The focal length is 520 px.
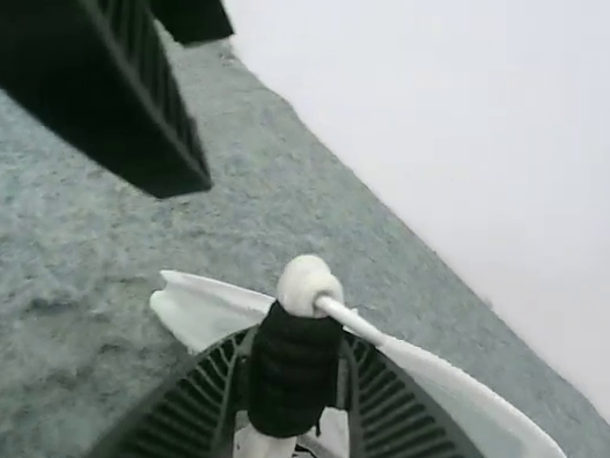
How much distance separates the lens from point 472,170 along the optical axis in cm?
47.0

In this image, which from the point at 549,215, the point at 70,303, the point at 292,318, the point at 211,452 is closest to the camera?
the point at 211,452

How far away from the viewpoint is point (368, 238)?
459 mm

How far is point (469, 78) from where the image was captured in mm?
453

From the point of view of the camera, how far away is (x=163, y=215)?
13.92 inches

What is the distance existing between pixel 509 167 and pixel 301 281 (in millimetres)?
380

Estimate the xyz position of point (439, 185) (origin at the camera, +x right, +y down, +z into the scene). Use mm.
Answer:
(128, -41, 491)

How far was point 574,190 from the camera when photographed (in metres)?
0.423

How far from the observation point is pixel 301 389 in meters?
0.123

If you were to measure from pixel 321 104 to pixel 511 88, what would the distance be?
0.191 meters

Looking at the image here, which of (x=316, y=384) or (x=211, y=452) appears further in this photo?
(x=316, y=384)

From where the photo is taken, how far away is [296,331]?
0.394 ft

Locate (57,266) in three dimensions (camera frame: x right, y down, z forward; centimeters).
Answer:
(-13.5, 2.1, 29.3)

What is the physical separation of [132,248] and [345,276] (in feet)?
0.528

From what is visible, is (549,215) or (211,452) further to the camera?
(549,215)

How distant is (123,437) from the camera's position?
8.8 cm

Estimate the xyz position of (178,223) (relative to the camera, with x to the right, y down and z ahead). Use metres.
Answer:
(-0.084, -0.003, 0.355)

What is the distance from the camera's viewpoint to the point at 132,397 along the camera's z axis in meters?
0.264

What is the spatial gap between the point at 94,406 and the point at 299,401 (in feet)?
0.548

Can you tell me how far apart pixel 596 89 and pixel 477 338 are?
22.2cm

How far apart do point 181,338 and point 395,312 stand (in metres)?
0.190

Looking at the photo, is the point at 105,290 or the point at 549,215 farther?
the point at 549,215

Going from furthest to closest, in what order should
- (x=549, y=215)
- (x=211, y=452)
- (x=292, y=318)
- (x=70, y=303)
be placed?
(x=549, y=215)
(x=70, y=303)
(x=292, y=318)
(x=211, y=452)
